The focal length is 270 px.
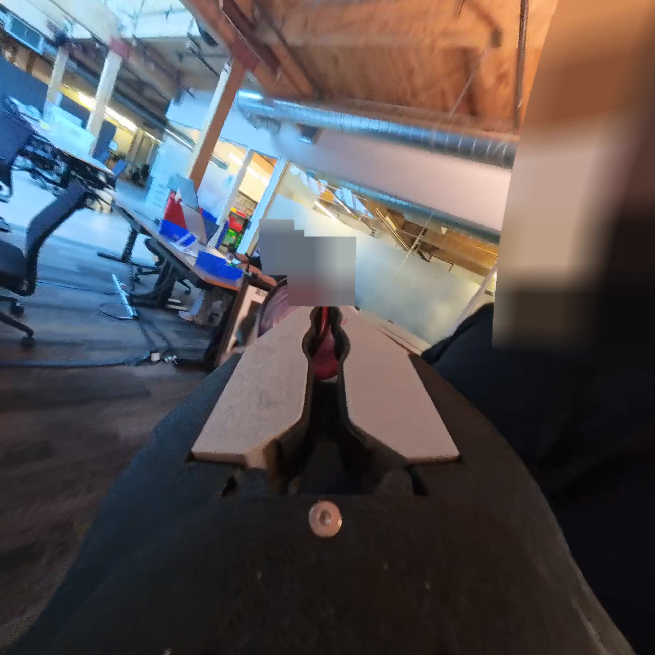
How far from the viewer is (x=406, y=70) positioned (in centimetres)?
302.1

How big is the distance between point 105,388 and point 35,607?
104.7 centimetres

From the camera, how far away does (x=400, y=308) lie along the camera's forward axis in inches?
137.09

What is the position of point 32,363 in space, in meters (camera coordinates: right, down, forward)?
(-1.632, 0.201, 1.522)

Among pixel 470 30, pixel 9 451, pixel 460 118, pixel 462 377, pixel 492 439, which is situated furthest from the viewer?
pixel 460 118

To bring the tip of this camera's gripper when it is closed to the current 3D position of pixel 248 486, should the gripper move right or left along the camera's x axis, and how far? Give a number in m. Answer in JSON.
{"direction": "left", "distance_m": 0.016}

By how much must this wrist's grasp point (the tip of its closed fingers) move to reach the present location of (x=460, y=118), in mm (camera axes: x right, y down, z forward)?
(1508, -2360, 2966)

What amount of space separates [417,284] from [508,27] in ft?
7.013

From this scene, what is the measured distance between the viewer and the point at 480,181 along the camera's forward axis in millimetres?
3042

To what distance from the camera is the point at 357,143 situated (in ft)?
13.042

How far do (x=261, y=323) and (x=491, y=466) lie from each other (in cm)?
16.4

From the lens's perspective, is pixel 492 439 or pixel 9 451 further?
pixel 9 451

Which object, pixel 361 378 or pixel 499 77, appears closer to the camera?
pixel 361 378

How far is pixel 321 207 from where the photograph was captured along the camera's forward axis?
4428 mm

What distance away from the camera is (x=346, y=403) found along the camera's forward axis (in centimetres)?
7.7

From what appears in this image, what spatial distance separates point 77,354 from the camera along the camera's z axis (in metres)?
1.744

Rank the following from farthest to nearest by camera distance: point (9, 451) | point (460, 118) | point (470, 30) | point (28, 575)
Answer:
point (460, 118)
point (470, 30)
point (9, 451)
point (28, 575)

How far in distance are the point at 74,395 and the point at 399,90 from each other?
4.391m

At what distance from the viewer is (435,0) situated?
6.977 feet

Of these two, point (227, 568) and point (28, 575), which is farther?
point (28, 575)

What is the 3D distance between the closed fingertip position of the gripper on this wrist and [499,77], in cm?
363.6

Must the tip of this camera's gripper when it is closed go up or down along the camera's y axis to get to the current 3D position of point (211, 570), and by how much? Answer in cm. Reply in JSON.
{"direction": "down", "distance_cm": 5.4}

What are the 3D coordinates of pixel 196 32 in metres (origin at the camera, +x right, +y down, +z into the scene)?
(-1.906, -4.291, 4.003)

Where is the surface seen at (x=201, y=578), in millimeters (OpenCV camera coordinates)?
(-20, 39, 43)

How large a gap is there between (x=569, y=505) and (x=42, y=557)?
57.30 inches

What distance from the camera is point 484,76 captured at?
2585 millimetres

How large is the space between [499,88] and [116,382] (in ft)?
13.240
